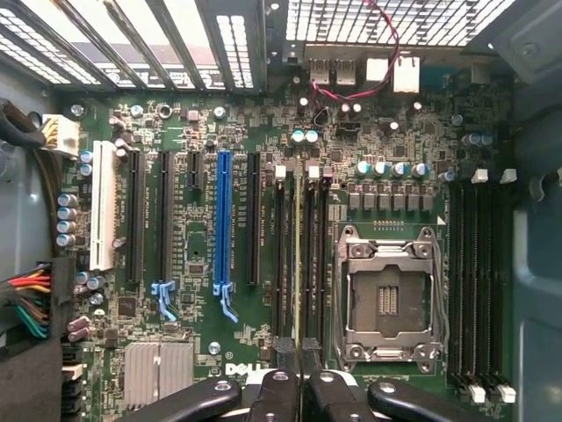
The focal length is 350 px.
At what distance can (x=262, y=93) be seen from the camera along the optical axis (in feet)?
0.810

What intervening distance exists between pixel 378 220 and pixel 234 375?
0.150 metres

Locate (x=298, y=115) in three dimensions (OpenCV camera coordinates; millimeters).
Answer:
(13, -71, 248)

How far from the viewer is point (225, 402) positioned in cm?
8.1

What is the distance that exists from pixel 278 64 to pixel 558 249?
0.216 metres

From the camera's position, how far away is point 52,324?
0.714ft

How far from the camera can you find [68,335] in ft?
0.760

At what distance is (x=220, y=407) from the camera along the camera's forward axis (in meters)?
0.080

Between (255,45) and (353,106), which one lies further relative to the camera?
(353,106)

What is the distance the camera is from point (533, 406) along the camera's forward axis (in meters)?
0.230

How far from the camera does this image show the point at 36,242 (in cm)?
22.8

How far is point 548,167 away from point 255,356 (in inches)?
9.16

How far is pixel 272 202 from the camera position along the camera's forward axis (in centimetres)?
24.7

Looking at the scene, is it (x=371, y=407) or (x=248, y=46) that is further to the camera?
(x=248, y=46)

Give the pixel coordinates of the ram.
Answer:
(298,265)

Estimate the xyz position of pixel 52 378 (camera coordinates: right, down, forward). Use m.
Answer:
(-0.138, 0.099, 0.207)

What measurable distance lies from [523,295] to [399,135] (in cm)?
14.2

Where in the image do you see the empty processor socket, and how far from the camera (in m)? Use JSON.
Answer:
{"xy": [391, 300], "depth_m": 0.245}
